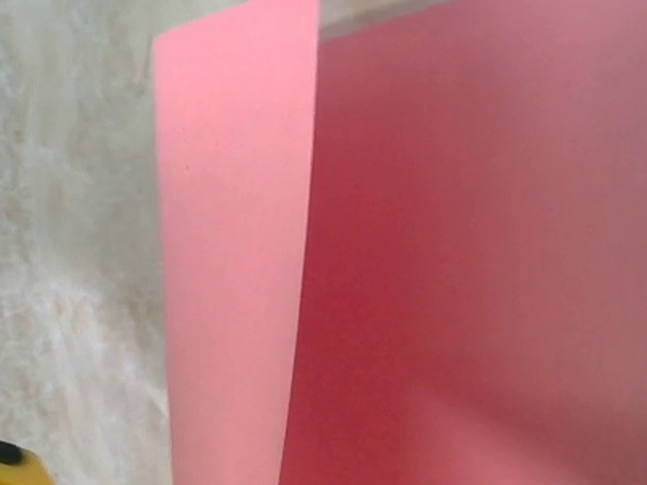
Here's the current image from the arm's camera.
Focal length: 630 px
### Determine the distance from the point at 599,402 to the paper located at 530,312.
1.6cm

### Report the depth value at the point at 267,146.
14.7cm

### Taking depth into account, what's the distance between the point at 267,146 and the point at 580,151?
7.4cm

### How far is the point at 180,222 away from the point at 368,224?
7.8cm

